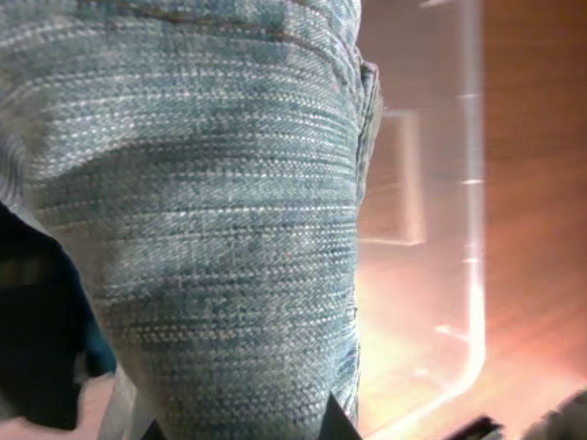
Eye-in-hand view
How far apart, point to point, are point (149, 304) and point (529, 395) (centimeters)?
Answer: approximately 67.7 cm
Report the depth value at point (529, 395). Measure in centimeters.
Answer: approximately 61.2 cm
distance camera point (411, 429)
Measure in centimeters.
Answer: approximately 48.4 cm
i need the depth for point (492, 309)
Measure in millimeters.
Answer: approximately 537 mm
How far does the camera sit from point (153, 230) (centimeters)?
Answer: approximately 6.8 cm
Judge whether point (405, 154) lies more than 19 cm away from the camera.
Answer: yes
